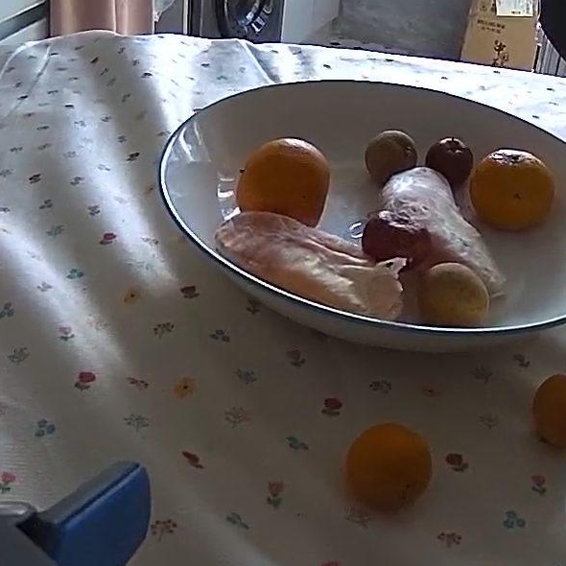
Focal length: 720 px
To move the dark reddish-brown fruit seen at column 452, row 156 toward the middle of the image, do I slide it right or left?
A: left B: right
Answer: A: left
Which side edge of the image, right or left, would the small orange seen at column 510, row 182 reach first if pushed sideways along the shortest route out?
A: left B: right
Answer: B: right
